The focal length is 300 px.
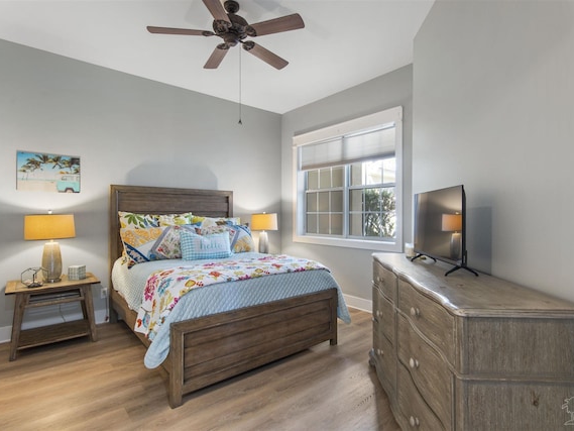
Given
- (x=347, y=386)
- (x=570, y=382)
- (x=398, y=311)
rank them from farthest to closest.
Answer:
(x=347, y=386) > (x=398, y=311) > (x=570, y=382)

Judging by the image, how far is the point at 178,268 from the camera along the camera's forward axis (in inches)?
91.9

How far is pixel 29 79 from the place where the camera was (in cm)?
297

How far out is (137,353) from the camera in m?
2.61

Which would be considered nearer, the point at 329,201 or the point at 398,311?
the point at 398,311

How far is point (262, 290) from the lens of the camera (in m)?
2.27

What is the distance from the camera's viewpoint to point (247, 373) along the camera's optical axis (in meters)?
2.24

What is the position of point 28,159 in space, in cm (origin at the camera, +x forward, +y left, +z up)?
(297, 251, 54)

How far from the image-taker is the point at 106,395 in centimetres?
201

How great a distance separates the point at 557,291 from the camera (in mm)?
1154

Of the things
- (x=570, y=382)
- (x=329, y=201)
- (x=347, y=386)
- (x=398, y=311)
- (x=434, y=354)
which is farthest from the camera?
(x=329, y=201)

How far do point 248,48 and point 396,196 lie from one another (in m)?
2.12

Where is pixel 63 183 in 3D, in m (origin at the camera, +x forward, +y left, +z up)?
(3.12, 2.30, 0.33)

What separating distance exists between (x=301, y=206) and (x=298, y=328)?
2.44 metres

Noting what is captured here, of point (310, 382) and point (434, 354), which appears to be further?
point (310, 382)

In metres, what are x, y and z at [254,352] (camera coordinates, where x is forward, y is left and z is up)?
(2.23, 0.24, -1.03)

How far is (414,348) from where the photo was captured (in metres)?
1.41

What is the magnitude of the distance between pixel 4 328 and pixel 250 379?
249 centimetres

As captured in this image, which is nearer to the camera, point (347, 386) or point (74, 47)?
point (347, 386)

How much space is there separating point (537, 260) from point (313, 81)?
10.1 feet

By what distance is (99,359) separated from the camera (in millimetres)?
2499

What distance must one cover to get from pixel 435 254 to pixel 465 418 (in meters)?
0.95

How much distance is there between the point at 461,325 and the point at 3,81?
4.08 meters
